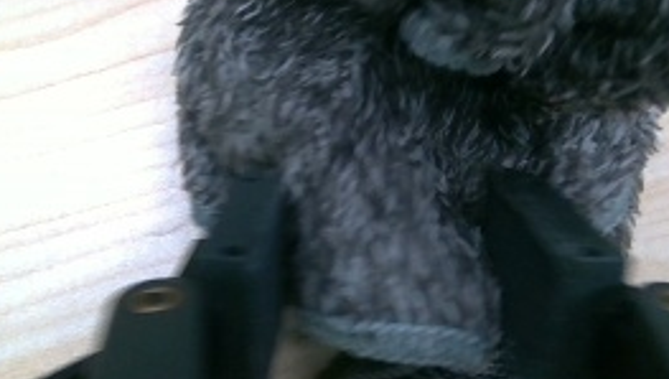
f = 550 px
Depth estimate for the cloth near x=413, y=133, please. [mm] No need to be exact. Digits only. 93
Tell me the distance from the viewpoint to the surface at x=298, y=176. [mm] No need to be exact. Digits only. 90
I want the one farther from the camera, the surface at x=176, y=176 or the surface at x=352, y=362. surface at x=176, y=176
Can you tell me whether the surface at x=202, y=166 or the surface at x=62, y=77 is closer to the camera? surface at x=202, y=166
How far away from the viewer does the surface at x=642, y=265 sit (mm)? No need to be exact. Digits only. 119
i need the depth for the surface at x=512, y=202
[mm] No need to be exact. Digits only. 84
